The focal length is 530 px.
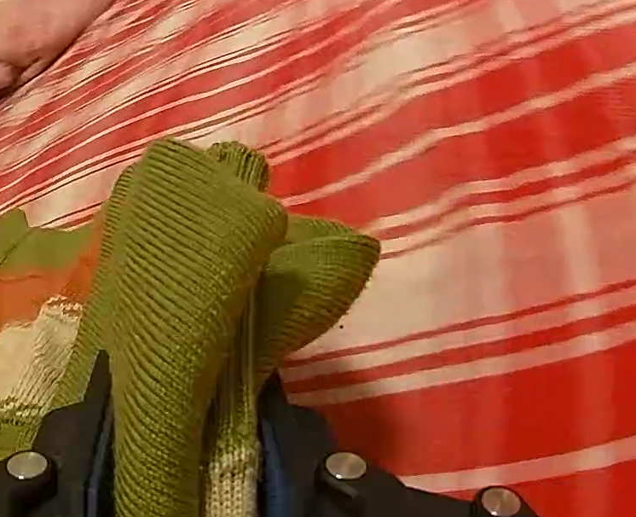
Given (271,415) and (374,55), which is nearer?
(271,415)

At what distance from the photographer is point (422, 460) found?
0.172m

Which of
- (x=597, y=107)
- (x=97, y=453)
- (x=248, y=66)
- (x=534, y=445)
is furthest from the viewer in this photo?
(x=248, y=66)

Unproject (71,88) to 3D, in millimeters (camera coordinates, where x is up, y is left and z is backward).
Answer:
(258, 362, -692)

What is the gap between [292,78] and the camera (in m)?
0.384

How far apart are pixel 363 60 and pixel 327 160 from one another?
0.301ft

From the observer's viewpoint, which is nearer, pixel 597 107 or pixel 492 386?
pixel 492 386

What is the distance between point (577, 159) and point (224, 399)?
19.4 centimetres

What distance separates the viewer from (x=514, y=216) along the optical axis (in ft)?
0.700

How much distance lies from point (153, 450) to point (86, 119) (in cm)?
55.9

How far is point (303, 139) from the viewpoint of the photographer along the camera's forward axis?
328 mm

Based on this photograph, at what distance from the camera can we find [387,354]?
0.678 ft

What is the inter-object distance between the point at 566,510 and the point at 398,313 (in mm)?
108

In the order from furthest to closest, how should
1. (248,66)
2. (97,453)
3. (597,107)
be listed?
1. (248,66)
2. (597,107)
3. (97,453)

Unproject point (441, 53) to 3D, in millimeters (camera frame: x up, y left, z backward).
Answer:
(120, -80, -296)

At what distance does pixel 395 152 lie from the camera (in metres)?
0.273

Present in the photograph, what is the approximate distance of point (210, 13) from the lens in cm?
57.5

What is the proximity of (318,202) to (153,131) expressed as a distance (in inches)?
8.86

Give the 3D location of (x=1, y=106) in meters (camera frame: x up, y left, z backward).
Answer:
(0.320, 0.646, -0.910)

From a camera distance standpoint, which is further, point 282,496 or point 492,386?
point 492,386

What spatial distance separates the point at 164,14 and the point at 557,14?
1.920 ft

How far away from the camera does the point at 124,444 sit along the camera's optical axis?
75 millimetres

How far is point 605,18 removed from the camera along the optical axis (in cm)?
24.1
